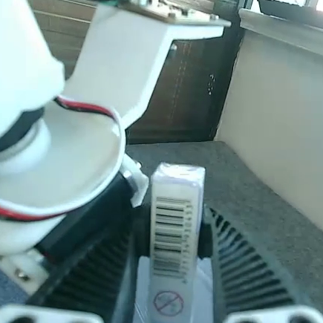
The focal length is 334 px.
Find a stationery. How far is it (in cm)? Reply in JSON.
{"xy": [176, 226], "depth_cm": 11.1}
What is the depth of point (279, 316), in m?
0.074
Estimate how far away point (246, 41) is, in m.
0.647
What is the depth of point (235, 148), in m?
0.697
